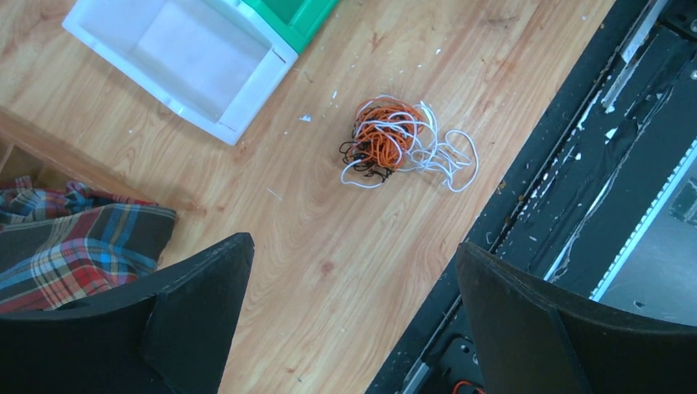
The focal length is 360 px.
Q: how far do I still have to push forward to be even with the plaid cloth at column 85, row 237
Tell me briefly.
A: About 7.8 cm, forward only.
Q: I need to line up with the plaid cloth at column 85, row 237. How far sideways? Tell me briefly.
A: Should be 22.5 cm to the left.
